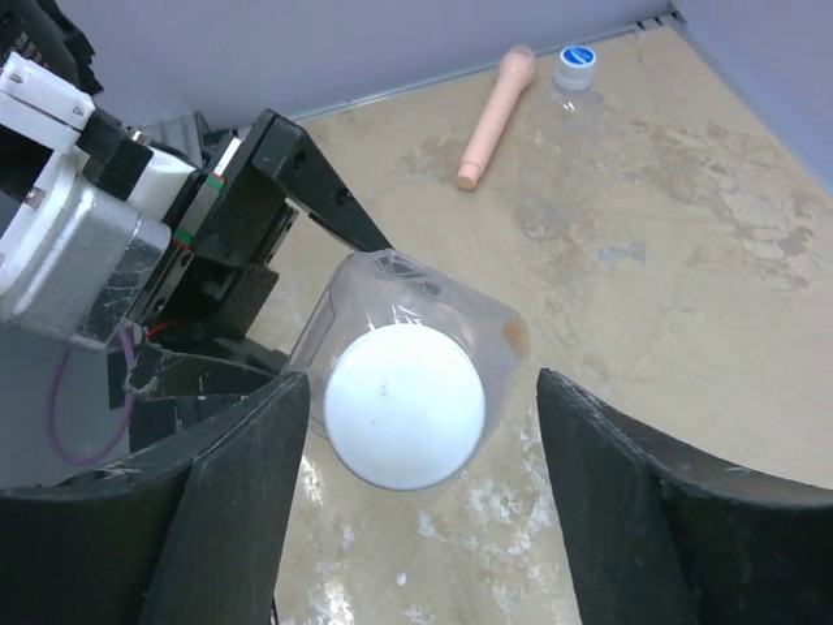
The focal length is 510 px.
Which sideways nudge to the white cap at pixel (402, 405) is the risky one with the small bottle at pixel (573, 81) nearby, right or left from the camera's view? right
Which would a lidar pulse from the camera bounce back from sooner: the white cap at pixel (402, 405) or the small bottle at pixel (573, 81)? the white cap
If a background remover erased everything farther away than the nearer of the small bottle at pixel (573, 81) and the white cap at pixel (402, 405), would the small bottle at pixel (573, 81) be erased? yes
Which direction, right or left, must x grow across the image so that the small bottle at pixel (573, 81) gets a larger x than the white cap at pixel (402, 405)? right
